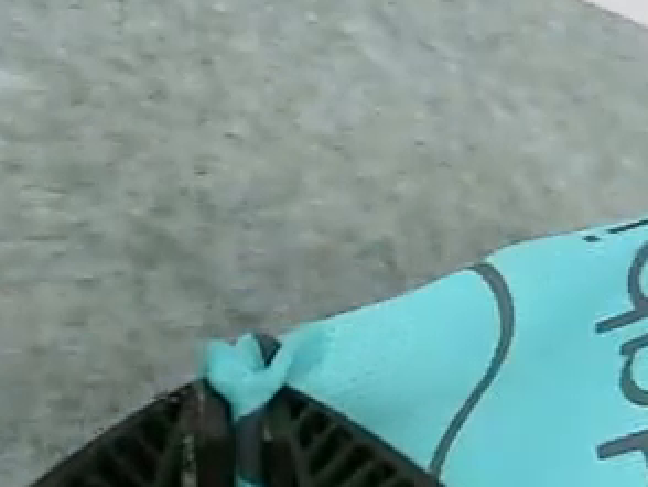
The distance from the camera to the spot at pixel [192, 60] is 11.4 inches.
Of the spot at pixel [133, 197] and the spot at pixel [371, 71], the more distant from the viewpoint is the spot at pixel [371, 71].
The distance from the camera to the spot at pixel [501, 199] is 13.4 inches.
Comparing the spot at pixel [122, 472] and the spot at pixel [261, 71], the more distant object is the spot at pixel [261, 71].
Measured point to point, the spot at pixel [133, 197] and the spot at pixel [371, 71] are 4.2 inches apart.
The distance from the camera to the spot at pixel [320, 29] is 12.8 inches.
